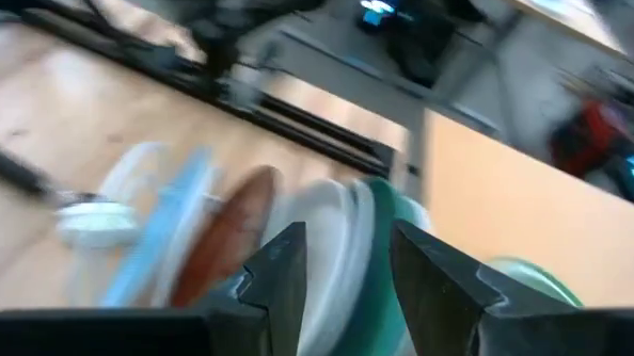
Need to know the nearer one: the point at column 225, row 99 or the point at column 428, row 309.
the point at column 428, row 309
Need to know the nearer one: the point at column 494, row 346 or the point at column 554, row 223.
the point at column 494, row 346
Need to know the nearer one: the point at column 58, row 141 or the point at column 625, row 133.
the point at column 58, row 141
